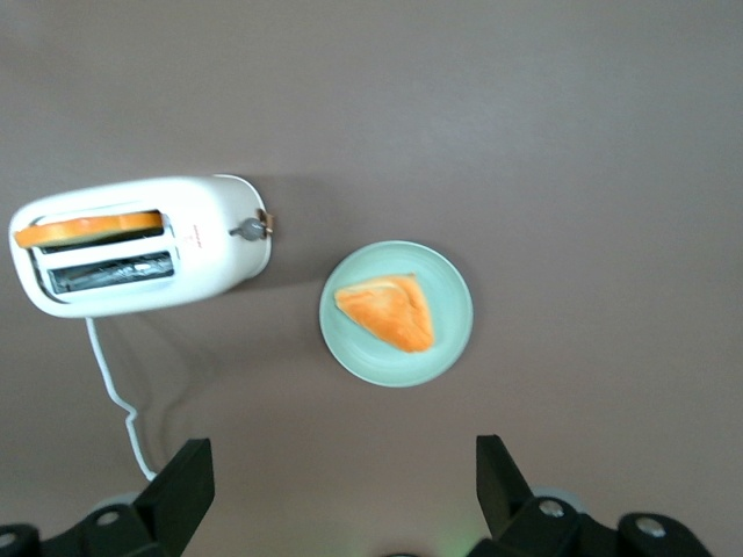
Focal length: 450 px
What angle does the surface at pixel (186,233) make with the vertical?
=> 90 deg
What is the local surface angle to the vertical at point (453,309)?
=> 80 deg
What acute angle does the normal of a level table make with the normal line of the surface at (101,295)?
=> 23 deg
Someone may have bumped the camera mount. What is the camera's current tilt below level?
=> 78 deg
